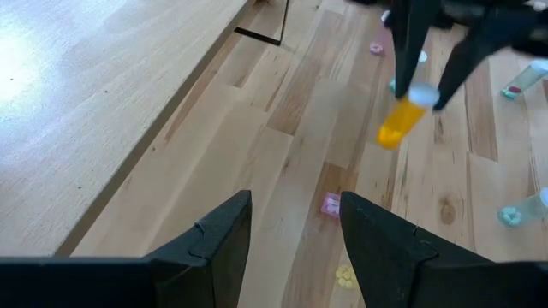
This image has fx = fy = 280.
### how wide would u say the white cap located at [423, 95] is
(in inches)
Approx. 1.0 inches

### Camera distance of the white cap located at [423, 95]? (in inches)
Approx. 8.9 inches

